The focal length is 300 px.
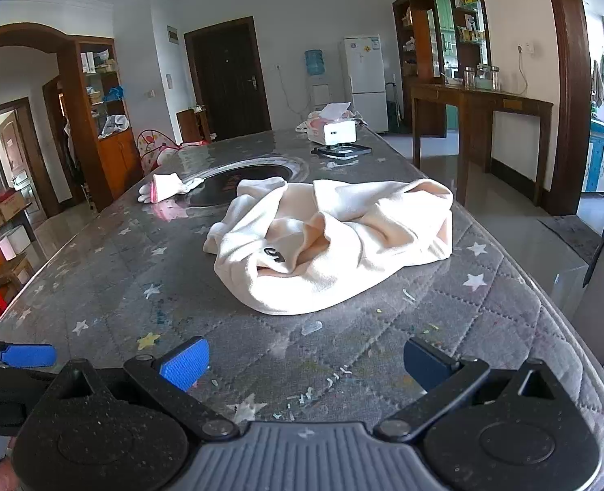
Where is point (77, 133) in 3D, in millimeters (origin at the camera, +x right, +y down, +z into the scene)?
(-2535, -1321, 2540)

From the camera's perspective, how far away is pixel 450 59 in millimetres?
3140

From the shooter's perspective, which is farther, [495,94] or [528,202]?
[528,202]

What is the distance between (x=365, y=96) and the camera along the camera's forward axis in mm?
3689

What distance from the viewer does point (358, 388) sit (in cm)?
16.7

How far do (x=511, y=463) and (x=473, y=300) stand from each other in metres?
0.206

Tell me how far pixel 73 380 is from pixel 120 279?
29.9cm

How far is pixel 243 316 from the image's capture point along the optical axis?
0.783 feet

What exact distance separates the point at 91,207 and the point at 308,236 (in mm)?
4136

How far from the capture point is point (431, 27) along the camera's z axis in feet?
9.876

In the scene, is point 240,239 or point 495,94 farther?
point 495,94

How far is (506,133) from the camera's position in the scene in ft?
6.399

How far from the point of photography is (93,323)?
253mm

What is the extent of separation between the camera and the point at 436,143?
10.872ft

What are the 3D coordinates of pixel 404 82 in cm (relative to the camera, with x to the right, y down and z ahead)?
(149.4, -242.9, 379.5)

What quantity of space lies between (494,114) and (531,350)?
2704mm

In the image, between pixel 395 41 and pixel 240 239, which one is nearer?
pixel 240 239

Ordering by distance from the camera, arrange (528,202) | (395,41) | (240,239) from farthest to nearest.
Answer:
1. (395,41)
2. (528,202)
3. (240,239)

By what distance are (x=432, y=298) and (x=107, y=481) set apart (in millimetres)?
238

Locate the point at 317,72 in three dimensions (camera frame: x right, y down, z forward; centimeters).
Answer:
(21.8, -252.3, 388.2)

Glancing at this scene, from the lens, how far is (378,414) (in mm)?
150

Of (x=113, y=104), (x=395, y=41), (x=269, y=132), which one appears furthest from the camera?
(x=395, y=41)

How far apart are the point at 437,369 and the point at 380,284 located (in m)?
0.160
